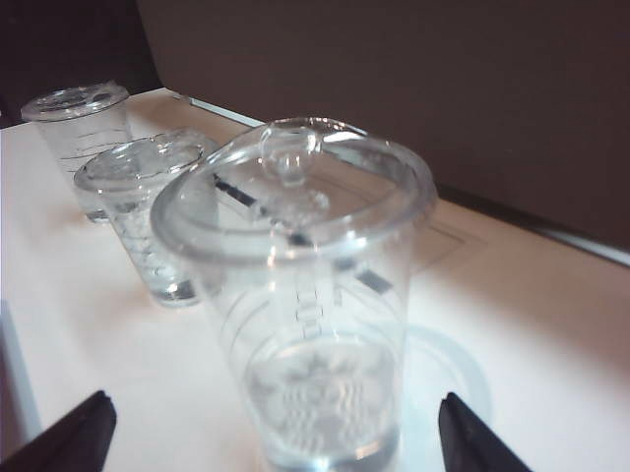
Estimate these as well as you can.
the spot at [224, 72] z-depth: 26.5 in
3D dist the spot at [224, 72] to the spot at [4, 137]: 19.3 in
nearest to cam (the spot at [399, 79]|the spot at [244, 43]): the spot at [399, 79]
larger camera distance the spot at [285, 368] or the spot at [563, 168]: the spot at [563, 168]
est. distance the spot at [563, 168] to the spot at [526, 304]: 4.0 in
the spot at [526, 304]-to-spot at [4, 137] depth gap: 21.6 in
